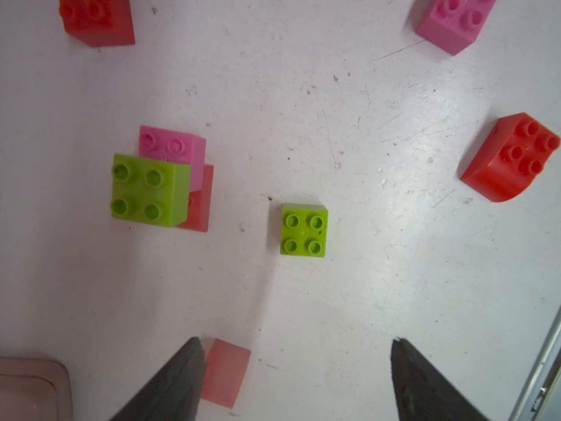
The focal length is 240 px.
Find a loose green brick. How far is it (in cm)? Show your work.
Position in the image: (304, 230)
Edges: (302, 256), (305, 205)
Span in the image = √((305 - 302)² + (256 - 205)²) = 51 px
True span ≈ 3.3 cm
Distance from the camera = focal length × true span / span in the image = 240 × 3.3 / 51 = 15.5 cm
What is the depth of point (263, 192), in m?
0.181
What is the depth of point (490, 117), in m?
0.171
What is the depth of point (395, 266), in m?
0.190
